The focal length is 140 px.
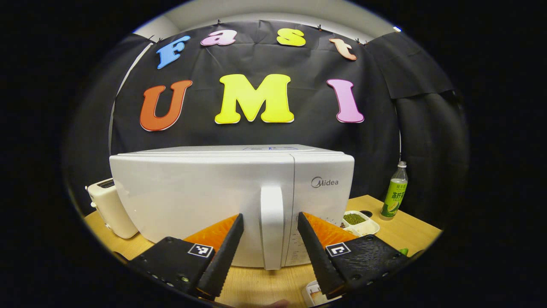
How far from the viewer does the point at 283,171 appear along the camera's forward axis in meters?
0.134

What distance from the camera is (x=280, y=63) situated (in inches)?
20.59

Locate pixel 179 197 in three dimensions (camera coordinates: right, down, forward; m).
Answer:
(-0.109, 0.057, 0.130)

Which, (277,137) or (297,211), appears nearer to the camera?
(297,211)

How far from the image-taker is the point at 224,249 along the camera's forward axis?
74 millimetres

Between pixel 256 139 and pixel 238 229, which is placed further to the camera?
pixel 256 139

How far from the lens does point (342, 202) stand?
138mm

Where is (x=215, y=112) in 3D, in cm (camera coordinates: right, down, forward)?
(-22.9, -20.5, 50.9)

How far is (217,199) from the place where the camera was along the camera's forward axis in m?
0.134

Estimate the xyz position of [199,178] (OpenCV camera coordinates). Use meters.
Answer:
(-0.076, 0.027, 0.132)

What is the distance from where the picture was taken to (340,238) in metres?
0.080

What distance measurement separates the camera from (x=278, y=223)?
114 mm

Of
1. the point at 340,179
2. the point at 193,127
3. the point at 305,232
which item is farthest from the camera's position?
the point at 193,127

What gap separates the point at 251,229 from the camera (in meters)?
0.140

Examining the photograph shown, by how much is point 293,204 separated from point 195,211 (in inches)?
4.62

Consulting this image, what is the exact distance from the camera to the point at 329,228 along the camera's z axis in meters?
0.102

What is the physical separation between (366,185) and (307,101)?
1.812 feet

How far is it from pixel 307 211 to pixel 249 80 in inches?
23.79

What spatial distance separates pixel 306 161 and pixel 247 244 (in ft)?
0.462

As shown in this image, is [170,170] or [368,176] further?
[368,176]

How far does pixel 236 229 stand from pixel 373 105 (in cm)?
83.5

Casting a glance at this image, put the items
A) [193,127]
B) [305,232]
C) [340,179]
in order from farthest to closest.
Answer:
1. [193,127]
2. [340,179]
3. [305,232]

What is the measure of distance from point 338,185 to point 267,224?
0.290 ft
